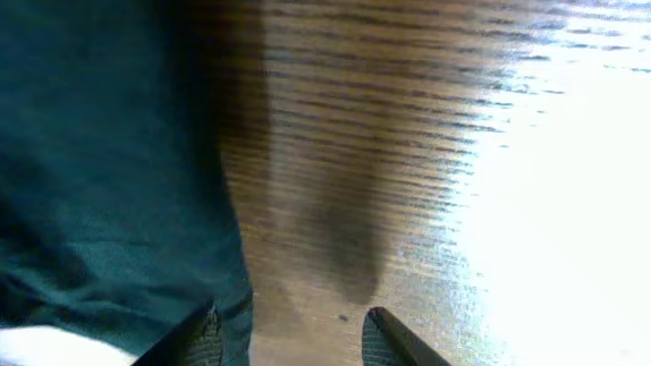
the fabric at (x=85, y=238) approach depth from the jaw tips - 0.5 inches
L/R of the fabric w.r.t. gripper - Left
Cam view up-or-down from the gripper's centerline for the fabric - Up
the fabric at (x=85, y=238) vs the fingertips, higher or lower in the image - Higher
